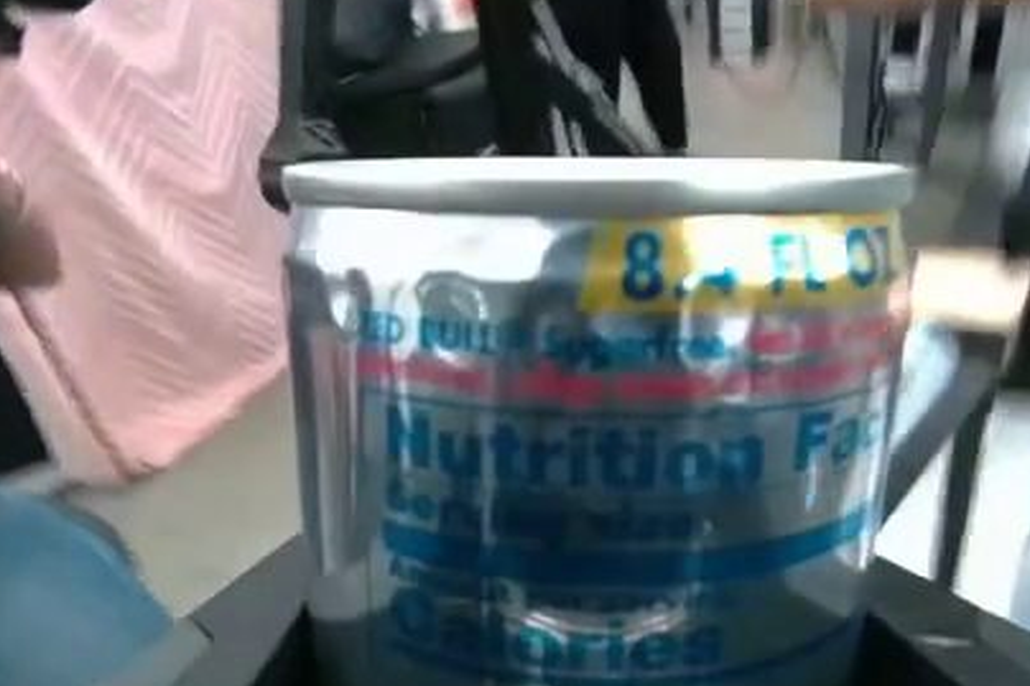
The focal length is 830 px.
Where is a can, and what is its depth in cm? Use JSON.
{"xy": [605, 498], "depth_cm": 6.0}
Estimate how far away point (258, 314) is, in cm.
234.8
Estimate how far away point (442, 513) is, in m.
0.063
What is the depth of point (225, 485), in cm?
200.5
